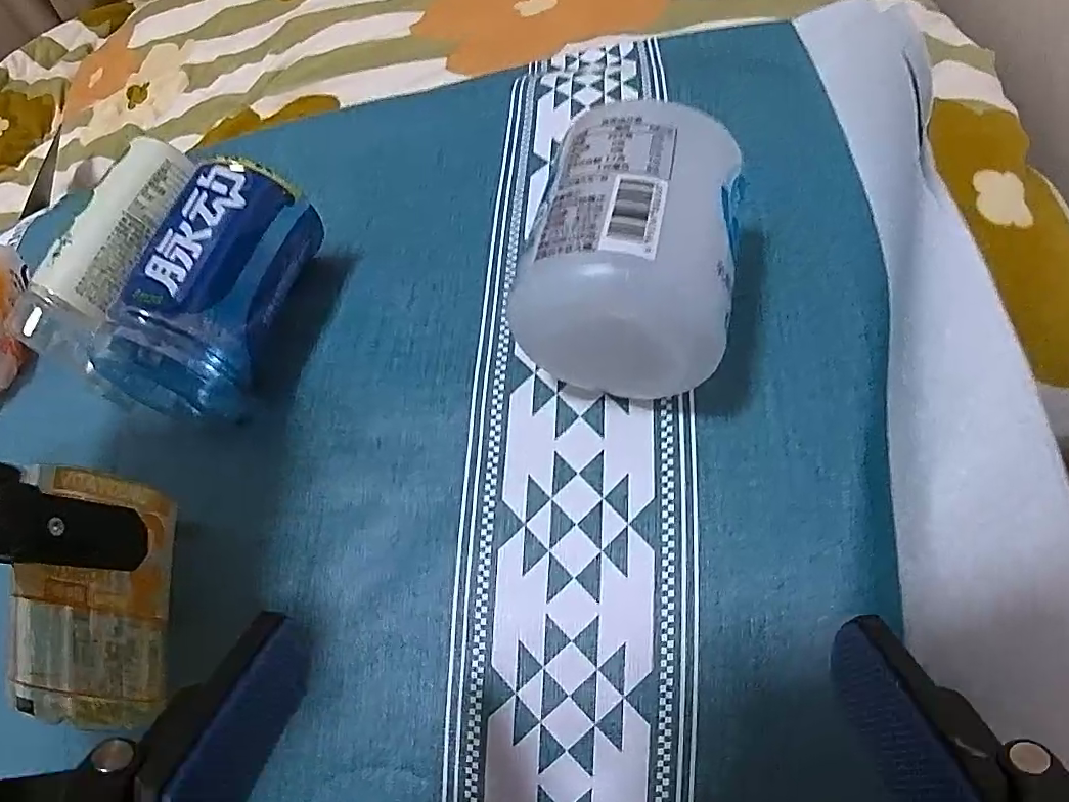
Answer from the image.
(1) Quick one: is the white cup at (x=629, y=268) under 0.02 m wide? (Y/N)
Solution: N.
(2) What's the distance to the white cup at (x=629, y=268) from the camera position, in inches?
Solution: Approximately 5.7 in.
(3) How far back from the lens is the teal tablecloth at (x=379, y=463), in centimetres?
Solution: Approximately 20.0 cm.
